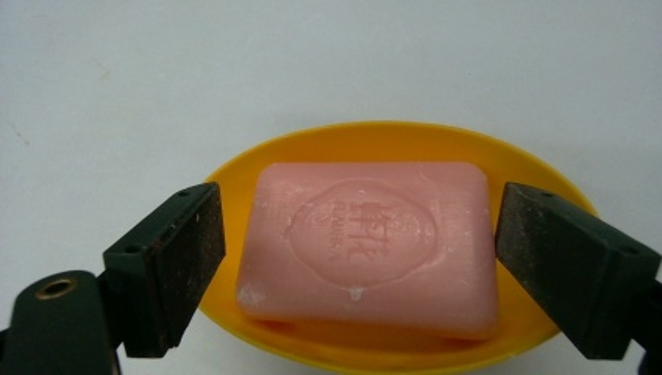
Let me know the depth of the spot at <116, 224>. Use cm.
19.2 centimetres
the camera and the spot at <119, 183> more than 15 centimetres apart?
Yes
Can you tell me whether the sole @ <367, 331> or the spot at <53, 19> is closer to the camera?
Sole not visible
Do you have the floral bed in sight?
No
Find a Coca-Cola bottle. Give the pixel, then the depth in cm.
Not in frame
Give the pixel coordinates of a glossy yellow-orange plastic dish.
<375, 141>
